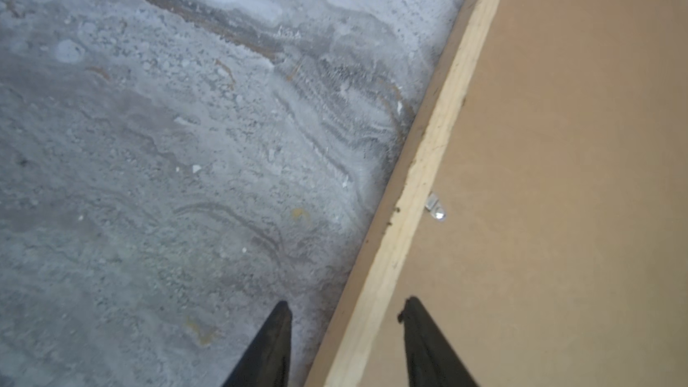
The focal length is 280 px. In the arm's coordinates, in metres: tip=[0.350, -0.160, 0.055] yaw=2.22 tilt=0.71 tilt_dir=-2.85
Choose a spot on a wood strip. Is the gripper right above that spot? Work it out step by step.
Wood strip: pixel (340, 362)
Spot straight below the gripper: (317, 285)
Gap right in the image ≈ 0.006 m
Gap up in the image ≈ -0.026 m
Image right, in the arm's axes = (cos(yaw), sin(yaw)) = (cos(2.22), sin(2.22)) = (-0.605, 0.797)
Image up, in the arm's axes = (-sin(yaw), cos(yaw)) = (-0.797, -0.605)
Move = gap right * image right + gap up * image up = 0.006 * (-0.605, 0.797) + (-0.026) * (-0.797, -0.605) = (0.017, 0.021) m
Goal = tip + move = (0.350, -0.160) + (0.017, 0.021) = (0.367, -0.139) m
Distance to move = sqrt(0.017^2 + 0.021^2) = 0.027 m
Lined up (within 0.02 m)? 0.027 >= 0.02, so no
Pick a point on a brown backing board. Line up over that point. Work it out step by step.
Brown backing board: pixel (576, 278)
Spot straight below the gripper: (317, 285)
Gap right in the image ≈ 0.159 m
Gap up in the image ≈ -0.005 m (as if seen from straight overhead; perspective puts the point's pixel above the landing spot)
Image right, in the arm's axes = (cos(yaw), sin(yaw)) = (cos(2.22), sin(2.22)) = (-0.605, 0.797)
Image up, in the arm's axes = (-sin(yaw), cos(yaw)) = (-0.797, -0.605)
Move = gap right * image right + gap up * image up = 0.159 * (-0.605, 0.797) + (-0.005) * (-0.797, -0.605) = (-0.092, 0.130) m
Goal = tip + move = (0.350, -0.160) + (-0.092, 0.130) = (0.258, -0.030) m
Distance to move = sqrt((-0.092)^2 + 0.130^2) = 0.159 m
Lined up already (within 0.02 m)? 0.159 >= 0.02, so no
